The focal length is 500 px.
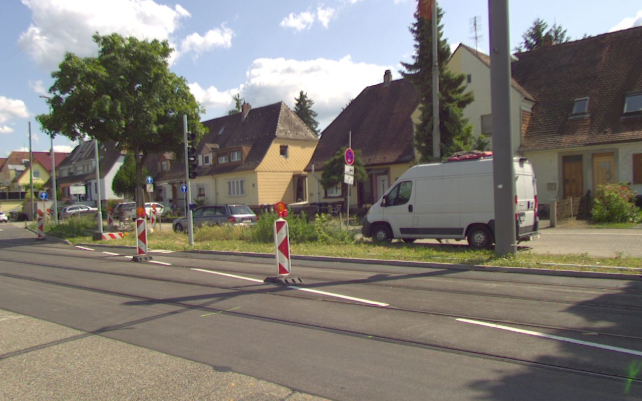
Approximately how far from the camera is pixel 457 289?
8.87 m

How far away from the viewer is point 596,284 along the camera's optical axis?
8.97m

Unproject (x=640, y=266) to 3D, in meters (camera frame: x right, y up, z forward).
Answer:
(6.07, -1.24, 10.20)

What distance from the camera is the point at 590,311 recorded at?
7015mm

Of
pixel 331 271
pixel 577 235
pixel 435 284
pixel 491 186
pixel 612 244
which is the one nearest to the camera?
pixel 435 284

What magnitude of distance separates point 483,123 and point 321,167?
11472 millimetres

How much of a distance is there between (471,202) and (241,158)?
34.4m

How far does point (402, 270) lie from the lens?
450 inches

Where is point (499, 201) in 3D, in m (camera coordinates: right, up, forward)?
(4.63, -0.03, 13.64)

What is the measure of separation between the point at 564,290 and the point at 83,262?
1351 centimetres

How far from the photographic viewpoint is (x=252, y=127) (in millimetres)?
45188

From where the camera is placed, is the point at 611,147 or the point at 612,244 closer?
the point at 612,244

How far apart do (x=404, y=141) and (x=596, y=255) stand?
20205mm

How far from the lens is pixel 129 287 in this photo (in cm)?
1027

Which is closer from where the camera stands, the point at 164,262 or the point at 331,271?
the point at 331,271

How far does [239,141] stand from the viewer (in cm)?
4495

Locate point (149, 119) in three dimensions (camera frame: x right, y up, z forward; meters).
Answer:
(-8.53, 3.93, 24.47)

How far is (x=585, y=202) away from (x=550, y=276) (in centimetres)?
1646

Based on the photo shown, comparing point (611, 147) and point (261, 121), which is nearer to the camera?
point (611, 147)

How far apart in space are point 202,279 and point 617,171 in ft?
70.3

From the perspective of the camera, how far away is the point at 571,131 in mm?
26242

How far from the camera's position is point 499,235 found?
539 inches

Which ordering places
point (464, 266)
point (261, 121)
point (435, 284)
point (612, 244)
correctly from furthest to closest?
point (261, 121), point (612, 244), point (464, 266), point (435, 284)
